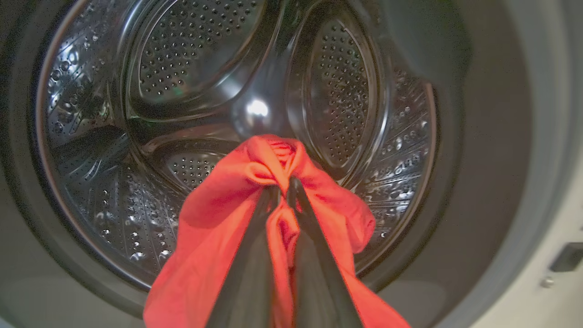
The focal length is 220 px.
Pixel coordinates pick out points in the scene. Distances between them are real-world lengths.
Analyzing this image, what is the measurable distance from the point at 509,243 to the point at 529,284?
0.052 meters

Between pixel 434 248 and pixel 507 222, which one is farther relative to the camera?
pixel 434 248

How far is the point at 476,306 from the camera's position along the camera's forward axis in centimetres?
13.2

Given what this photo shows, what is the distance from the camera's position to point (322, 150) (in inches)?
17.50

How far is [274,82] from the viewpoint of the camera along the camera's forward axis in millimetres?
426

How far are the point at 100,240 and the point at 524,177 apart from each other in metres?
0.312

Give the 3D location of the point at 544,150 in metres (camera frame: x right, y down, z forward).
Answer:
(0.111, -0.003, 0.094)

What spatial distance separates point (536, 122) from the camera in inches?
3.67

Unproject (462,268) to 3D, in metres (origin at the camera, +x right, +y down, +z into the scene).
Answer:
(0.105, 0.068, 0.133)

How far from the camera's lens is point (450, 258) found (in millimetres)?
143

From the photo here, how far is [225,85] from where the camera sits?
0.417 metres

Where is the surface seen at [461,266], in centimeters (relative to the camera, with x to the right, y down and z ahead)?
(10.5, 6.8, 13.4)

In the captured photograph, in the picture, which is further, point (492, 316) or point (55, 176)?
point (55, 176)

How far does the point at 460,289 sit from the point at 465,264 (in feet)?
0.049

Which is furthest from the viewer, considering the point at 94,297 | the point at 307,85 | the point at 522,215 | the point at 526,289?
the point at 307,85

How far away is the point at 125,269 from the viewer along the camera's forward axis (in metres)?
0.206

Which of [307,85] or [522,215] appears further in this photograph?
[307,85]

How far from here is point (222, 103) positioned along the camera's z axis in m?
0.428

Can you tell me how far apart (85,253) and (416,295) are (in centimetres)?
26.4

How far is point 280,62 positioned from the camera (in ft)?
1.354

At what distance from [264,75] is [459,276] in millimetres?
395

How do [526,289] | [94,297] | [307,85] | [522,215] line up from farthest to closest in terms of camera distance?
1. [307,85]
2. [94,297]
3. [526,289]
4. [522,215]
